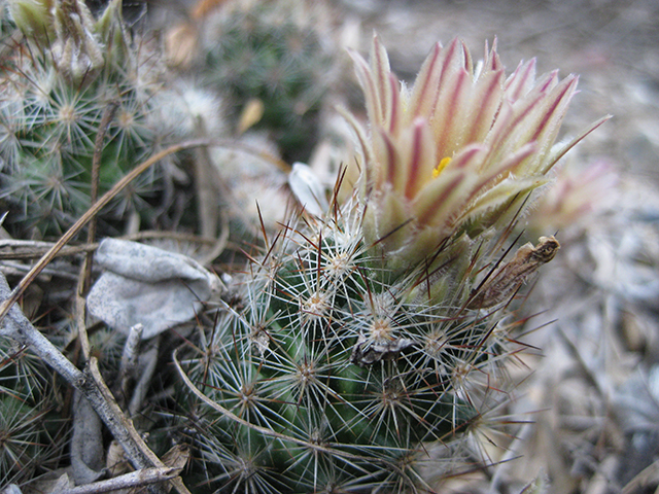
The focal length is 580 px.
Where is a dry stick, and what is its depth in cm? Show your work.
Position in the image: (92, 231)
Edge pixels: (85, 360), (108, 103)
Span in the image = √((108 - 85)² + (360 - 103)²) = 258 px
Real span ≈ 3.9 cm
Depth = focal length · real span / span in the image = 580 · 3.9 / 258 = 8.8 cm
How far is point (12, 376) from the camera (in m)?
0.08
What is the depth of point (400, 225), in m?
0.07
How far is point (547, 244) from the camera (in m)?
0.07
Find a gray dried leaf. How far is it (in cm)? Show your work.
Position in the image: (147, 287)
Edge pixels: (94, 284), (218, 291)
Span in the image = √((218 - 94)² + (291 - 284)²) = 124 px
Real span ≈ 1.9 cm
Depth = focal length · real span / span in the image = 580 · 1.9 / 124 = 8.9 cm
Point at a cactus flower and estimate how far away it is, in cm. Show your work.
Position in the image: (454, 145)
Edge pixels: (363, 221), (555, 71)
Span in the image = √((555 - 363)² + (221 - 71)²) = 244 px
Real span ≈ 2.8 cm
Depth = focal length · real span / span in the image = 580 · 2.8 / 244 = 6.7 cm
